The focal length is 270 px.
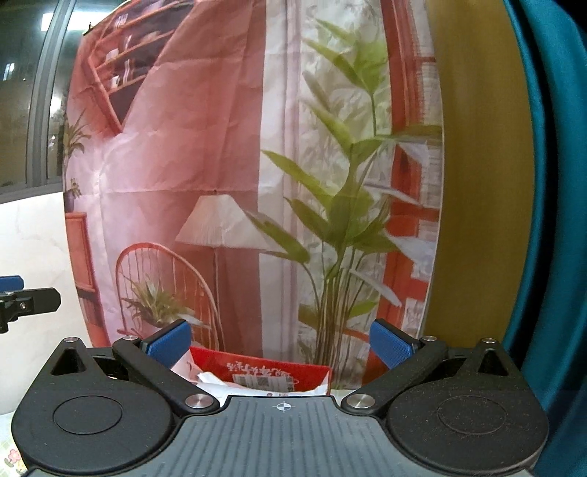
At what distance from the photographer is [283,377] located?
0.519 meters

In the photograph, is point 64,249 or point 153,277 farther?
point 64,249

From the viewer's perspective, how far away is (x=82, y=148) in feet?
2.423

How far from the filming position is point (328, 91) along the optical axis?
49.9 cm

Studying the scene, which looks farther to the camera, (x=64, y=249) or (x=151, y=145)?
(x=64, y=249)

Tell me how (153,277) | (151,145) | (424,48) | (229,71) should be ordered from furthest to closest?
1. (153,277)
2. (151,145)
3. (229,71)
4. (424,48)

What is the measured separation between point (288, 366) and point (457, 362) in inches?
18.81

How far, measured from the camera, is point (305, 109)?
1.713ft

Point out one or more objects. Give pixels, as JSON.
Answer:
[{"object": "white wall", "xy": [33, 238]}]

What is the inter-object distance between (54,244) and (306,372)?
46.33 inches

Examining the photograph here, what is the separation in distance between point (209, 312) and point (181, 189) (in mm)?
329

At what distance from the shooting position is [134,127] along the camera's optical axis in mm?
655

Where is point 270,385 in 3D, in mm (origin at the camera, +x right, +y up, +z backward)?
(-25, -270, -529)

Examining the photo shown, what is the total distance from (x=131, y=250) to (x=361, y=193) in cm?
66.3

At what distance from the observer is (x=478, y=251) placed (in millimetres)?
499

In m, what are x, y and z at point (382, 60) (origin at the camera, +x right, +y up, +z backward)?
(0.212, 0.417, -0.448)

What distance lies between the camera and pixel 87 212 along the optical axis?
785mm

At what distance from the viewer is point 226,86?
0.553 meters
